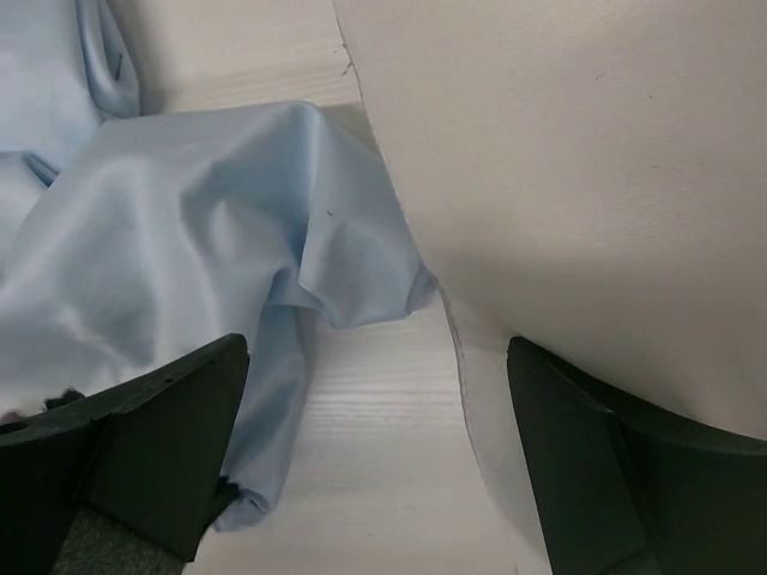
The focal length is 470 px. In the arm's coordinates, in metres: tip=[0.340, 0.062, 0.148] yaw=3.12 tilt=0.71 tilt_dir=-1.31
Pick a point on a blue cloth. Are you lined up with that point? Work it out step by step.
Blue cloth: pixel (161, 234)
Going straight down, the gripper lands at: (437, 274)
Offset right in the picture ≈ -0.118 m
Offset up in the picture ≈ 0.028 m
Picture right, in the arm's axes = (cos(yaw), sin(yaw)) = (cos(3.12), sin(3.12)) = (-1.000, 0.022)
Picture up, in the arm's axes = (-sin(yaw), cos(yaw)) = (-0.022, -1.000)
Move = offset right × picture right + offset up × picture up = -0.118 × (-1.000, 0.022) + 0.028 × (-0.022, -1.000) = (0.117, -0.031) m
Target = tip + move = (0.340, 0.062) + (0.117, -0.031) = (0.457, 0.031) m
Distance to move = √(0.117² + (-0.031)²) = 0.121 m
Lined up (within 0.02 m)? 0.121 ≥ 0.02, so no
